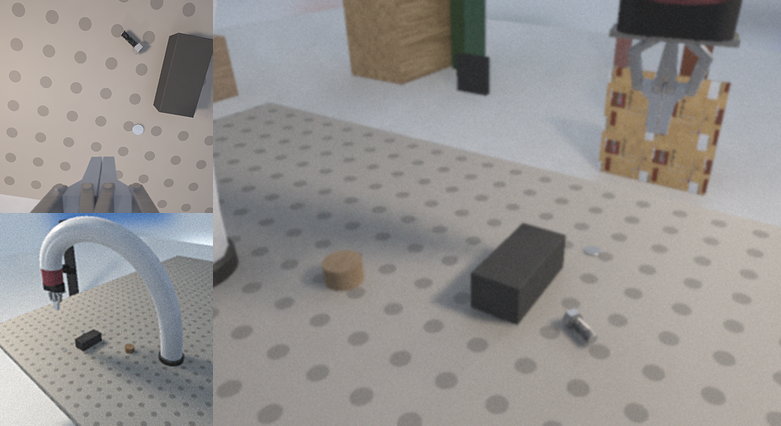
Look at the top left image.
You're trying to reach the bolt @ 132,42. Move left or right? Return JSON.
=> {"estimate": "right"}
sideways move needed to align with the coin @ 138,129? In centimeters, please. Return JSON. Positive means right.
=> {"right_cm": 4.5}
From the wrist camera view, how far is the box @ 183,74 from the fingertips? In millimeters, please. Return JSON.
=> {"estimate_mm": 160}
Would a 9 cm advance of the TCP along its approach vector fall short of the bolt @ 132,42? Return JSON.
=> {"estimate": true}
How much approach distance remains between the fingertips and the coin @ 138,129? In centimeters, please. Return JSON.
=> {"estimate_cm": 15.5}
